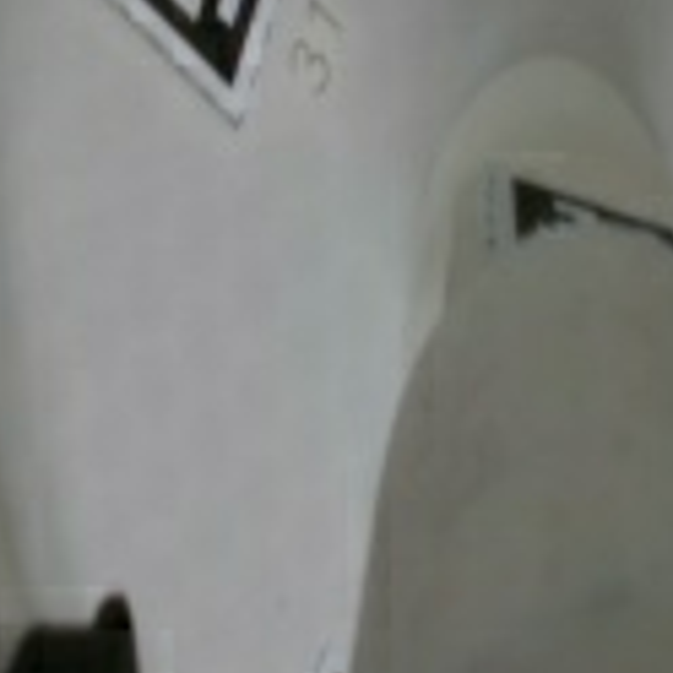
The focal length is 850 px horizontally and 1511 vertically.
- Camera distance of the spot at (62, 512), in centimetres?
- Roughly 15cm.
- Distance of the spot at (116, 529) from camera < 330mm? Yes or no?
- Yes.
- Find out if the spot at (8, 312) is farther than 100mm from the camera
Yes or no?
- Yes.
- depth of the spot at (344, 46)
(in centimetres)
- 13cm from the camera.
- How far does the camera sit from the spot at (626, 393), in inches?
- Approximately 2in.
